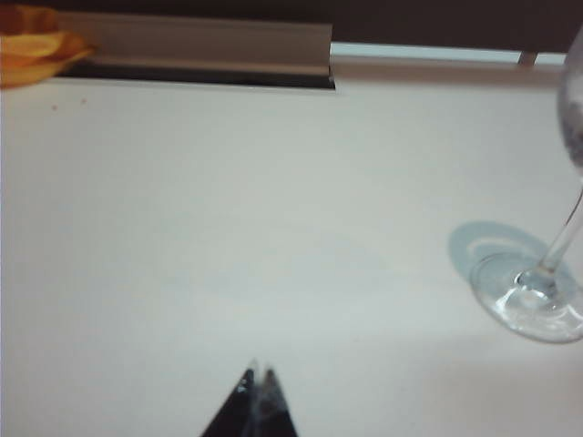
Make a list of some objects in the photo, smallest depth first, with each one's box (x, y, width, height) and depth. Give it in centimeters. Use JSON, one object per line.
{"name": "clear wine glass", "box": [470, 28, 113, 315], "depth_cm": 26.2}
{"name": "orange cloth", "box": [0, 5, 94, 82], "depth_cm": 49.3}

